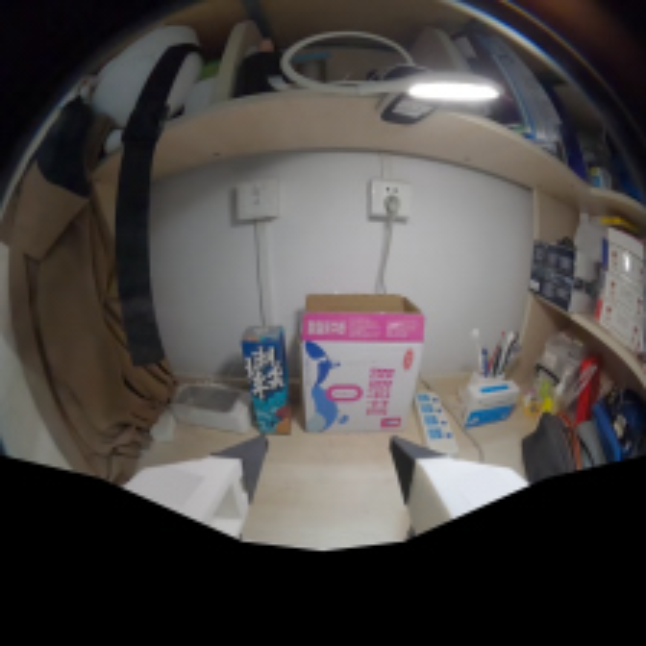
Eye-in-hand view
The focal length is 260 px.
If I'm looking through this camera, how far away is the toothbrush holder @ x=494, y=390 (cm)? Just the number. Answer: 46.3
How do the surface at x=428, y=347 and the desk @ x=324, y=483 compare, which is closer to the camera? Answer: desk @ x=324, y=483
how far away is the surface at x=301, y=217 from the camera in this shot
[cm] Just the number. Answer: 53.5
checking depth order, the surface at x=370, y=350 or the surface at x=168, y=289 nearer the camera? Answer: surface at x=370, y=350
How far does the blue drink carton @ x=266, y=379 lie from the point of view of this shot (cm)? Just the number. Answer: 46.0
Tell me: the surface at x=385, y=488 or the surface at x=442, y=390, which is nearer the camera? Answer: surface at x=385, y=488
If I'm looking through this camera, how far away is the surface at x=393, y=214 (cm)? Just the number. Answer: 47.1
